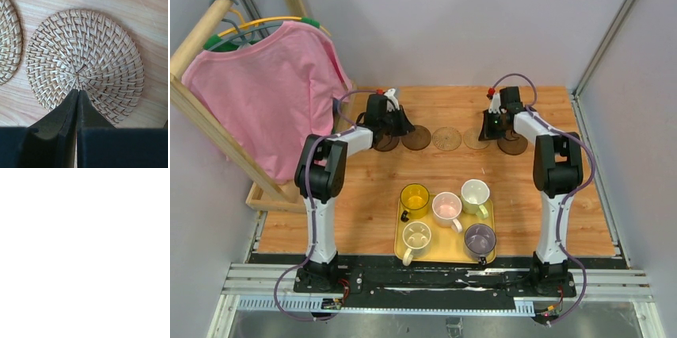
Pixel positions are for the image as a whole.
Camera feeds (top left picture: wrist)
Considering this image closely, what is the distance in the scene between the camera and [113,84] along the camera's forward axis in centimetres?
14.5

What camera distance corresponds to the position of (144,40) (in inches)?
5.20

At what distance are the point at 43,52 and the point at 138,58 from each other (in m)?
0.08

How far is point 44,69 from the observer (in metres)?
0.16

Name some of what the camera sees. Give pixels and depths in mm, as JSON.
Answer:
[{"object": "woven coaster", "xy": [93, 50], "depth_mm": 143}]

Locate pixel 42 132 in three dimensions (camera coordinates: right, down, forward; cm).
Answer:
(-1.6, 1.8, 7.4)

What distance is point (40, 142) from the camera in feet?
0.14

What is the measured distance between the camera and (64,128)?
7.9 cm

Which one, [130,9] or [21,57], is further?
[21,57]

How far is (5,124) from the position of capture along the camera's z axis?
0.701 feet

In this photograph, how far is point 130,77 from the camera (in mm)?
138

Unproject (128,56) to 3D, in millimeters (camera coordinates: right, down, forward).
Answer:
(31, -19, 134)

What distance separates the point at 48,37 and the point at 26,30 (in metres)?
0.03

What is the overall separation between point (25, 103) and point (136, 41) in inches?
4.76

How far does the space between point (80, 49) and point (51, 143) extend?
108 mm

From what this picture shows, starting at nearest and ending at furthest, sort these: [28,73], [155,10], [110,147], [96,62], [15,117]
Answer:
[110,147]
[155,10]
[96,62]
[28,73]
[15,117]

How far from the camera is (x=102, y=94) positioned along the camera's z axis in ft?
0.49

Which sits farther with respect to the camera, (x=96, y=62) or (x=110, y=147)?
(x=96, y=62)
